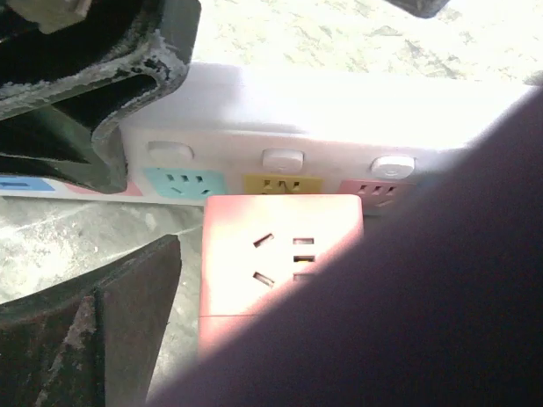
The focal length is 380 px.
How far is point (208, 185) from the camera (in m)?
0.164
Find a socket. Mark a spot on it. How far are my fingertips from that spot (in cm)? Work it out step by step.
Where the fingertips would meet: pixel (282, 242), depth ≈ 14.9 cm
Socket: pixel (260, 183), depth ≈ 15.7 cm
Forward = object depth − fingertip depth = 15.7 − 14.9 = 0.8 cm
Right of the fingertips ≈ -0.9 cm
Down from the fingertips ≈ -2.3 cm
Straight-line distance = √(forward² + right² + down²) = √(0.8² + (-0.9)² + (-2.3)²) = 2.6 cm
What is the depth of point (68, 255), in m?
0.194
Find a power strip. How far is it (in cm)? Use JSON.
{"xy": [257, 130], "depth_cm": 12.8}
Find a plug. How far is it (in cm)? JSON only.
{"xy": [275, 236], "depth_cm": 13.5}
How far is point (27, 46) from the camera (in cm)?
7.8
